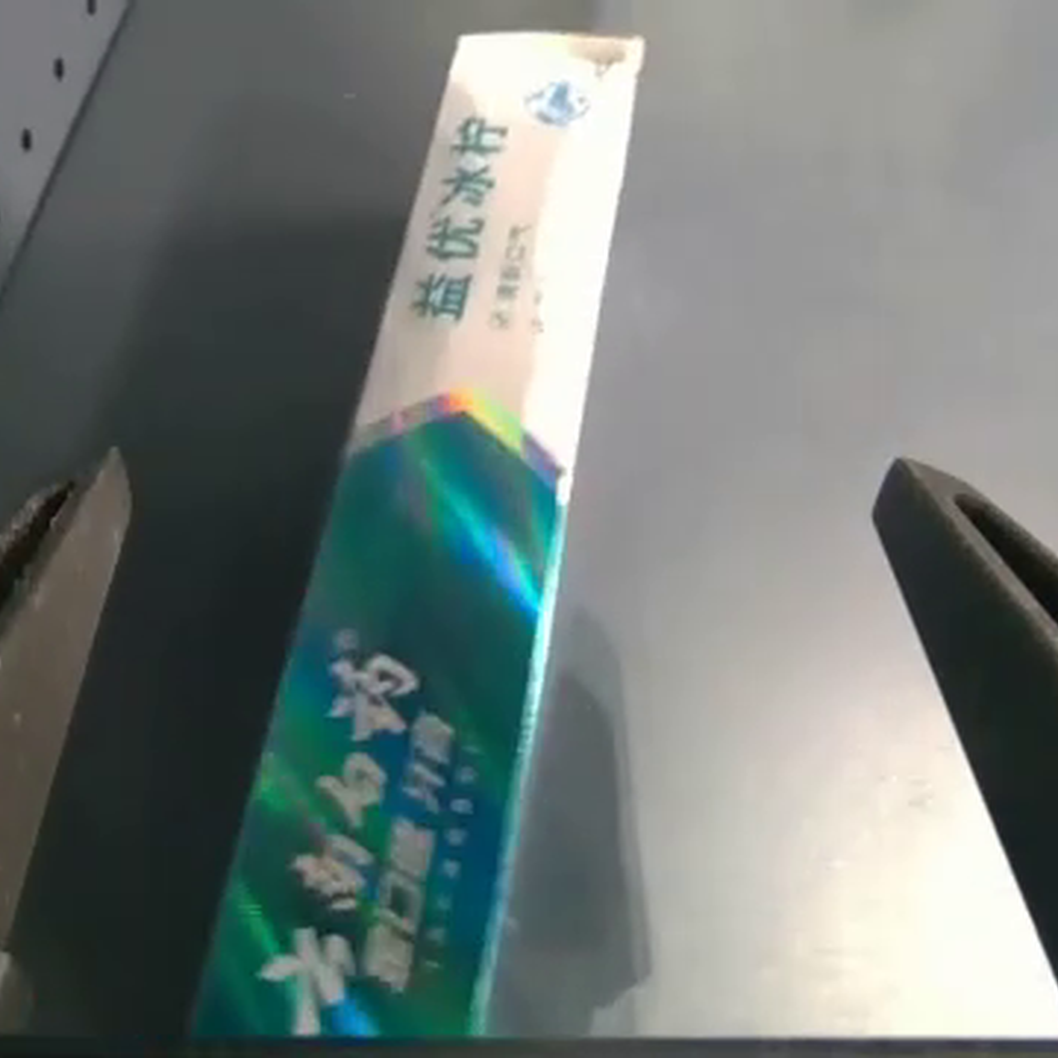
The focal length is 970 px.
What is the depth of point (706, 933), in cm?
16.9
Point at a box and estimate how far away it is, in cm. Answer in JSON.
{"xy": [362, 886], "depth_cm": 13.2}
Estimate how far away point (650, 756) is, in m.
0.182
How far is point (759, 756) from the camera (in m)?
0.182
